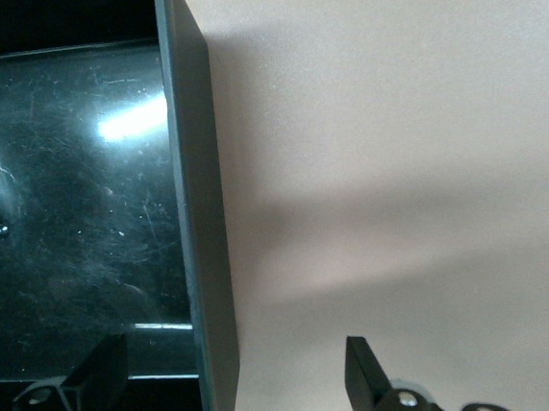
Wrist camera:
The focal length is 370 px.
Query: What's the depth to pixel (69, 79) (cm)?
Result: 23
Query: Can you estimate how far pixel (269, 369) is from pixel (489, 243) (cm)?
Result: 16
Query: Could you estimate how far pixel (456, 252) is from the camera (cm)?
Result: 23
Query: How far off is pixel (540, 272) from whoever took this picture (cm)?
Result: 23
